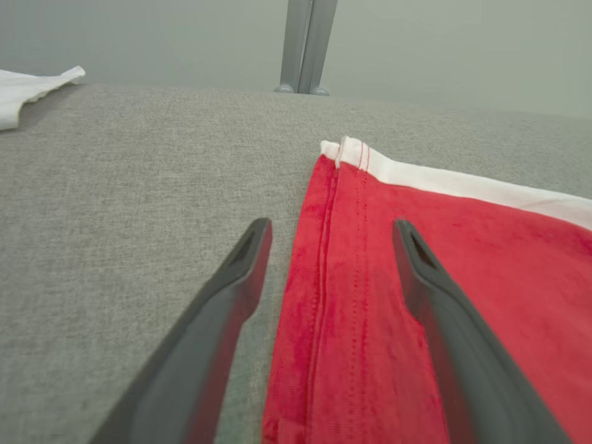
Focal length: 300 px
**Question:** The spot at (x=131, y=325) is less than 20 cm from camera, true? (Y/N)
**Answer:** Y

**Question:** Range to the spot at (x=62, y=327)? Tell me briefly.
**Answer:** Roughly 10.3 cm.

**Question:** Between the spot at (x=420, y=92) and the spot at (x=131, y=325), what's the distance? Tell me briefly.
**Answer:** ~65.9 cm

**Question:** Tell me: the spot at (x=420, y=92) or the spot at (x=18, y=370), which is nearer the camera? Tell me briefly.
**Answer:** Looks like the spot at (x=18, y=370).

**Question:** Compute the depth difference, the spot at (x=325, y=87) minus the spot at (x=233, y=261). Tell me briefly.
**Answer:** 47.0 cm, approximately.

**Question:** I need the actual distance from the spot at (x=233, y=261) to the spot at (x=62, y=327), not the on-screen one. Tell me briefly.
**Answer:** About 6.5 cm, straight-line.

